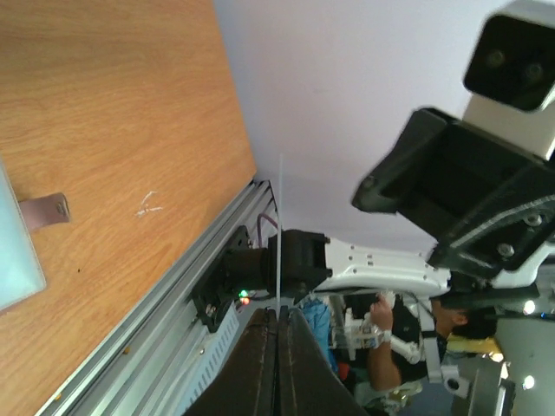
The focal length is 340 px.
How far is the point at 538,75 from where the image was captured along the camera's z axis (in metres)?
0.16

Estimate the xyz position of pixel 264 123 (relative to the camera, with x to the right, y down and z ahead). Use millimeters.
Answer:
(-21, -173, 719)

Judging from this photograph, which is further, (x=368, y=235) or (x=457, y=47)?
(x=368, y=235)

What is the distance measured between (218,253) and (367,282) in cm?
21.5

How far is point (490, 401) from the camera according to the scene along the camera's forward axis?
0.59 m

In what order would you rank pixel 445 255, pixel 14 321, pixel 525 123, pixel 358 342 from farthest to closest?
pixel 358 342
pixel 14 321
pixel 525 123
pixel 445 255

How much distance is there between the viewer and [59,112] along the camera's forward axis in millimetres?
276

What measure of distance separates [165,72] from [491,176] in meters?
0.39

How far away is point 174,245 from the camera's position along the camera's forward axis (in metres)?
0.41

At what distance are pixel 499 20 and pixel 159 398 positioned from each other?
404mm

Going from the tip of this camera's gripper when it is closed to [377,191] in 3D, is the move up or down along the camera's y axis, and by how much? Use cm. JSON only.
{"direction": "up", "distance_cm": 4.1}

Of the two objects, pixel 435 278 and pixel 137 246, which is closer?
pixel 137 246

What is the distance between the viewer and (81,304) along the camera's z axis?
0.894 feet

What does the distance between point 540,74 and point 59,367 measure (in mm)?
349

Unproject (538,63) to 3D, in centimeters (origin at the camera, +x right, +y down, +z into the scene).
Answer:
(12.4, -6.7, 15.8)

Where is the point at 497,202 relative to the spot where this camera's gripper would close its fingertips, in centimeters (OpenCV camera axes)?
(9.9, -3.5, 5.6)

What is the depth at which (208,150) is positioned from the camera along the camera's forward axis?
52.3cm

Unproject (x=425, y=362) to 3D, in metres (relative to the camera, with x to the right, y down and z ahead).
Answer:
(0.357, 0.373, 0.797)

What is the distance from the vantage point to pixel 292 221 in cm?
81.1

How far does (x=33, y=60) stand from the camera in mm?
260

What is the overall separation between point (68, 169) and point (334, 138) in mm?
530

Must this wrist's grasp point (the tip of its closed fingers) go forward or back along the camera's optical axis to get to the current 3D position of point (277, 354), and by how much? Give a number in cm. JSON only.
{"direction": "back", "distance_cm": 2.5}

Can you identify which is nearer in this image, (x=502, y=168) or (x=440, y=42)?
(x=502, y=168)

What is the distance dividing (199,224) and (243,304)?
0.534ft

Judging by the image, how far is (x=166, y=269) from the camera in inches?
15.06

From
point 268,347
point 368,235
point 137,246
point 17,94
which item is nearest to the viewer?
point 268,347

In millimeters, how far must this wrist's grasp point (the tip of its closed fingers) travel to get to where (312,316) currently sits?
779
